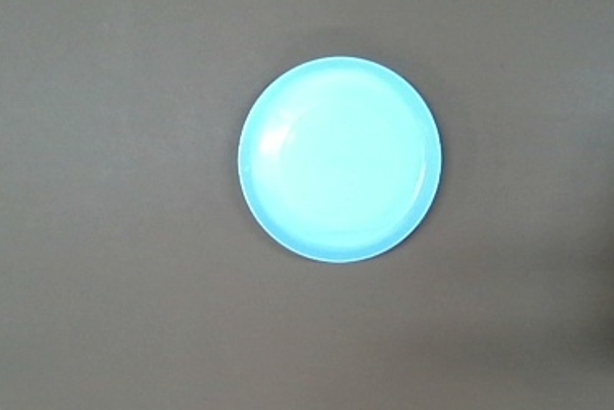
Operator: In this picture, how far from the camera is the light blue plate?
(A) 0.917 m (B) 0.587 m
Robot: (B) 0.587 m
Operator: Is the light blue plate more than 0.1 m wide, edge to edge?
(A) No (B) Yes
Robot: (B) Yes
